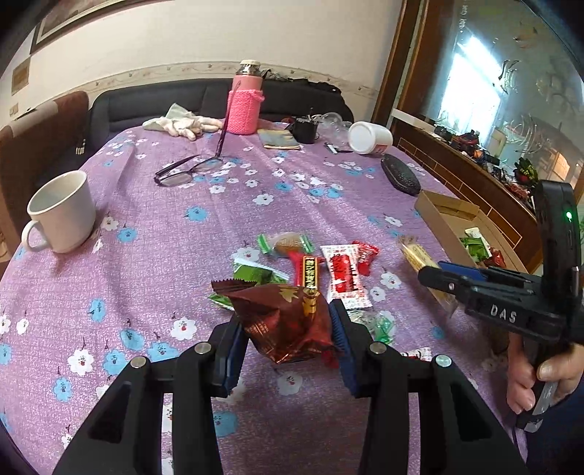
Which is farther out, the point at (165, 284) or the point at (379, 171)?
Answer: I think the point at (379, 171).
How far is the point at (383, 215) from where the picture was taken?
Answer: About 31.3 cm.
Depth of the point at (214, 306) from the viewer?
Answer: 16.6 cm, roughly.
the depth at the point at (410, 266)?
Answer: That's 24.0 cm.
Looking from the camera, how much further away is the point at (376, 186) than the point at (294, 399)?
Answer: Looks like 26.0 cm.
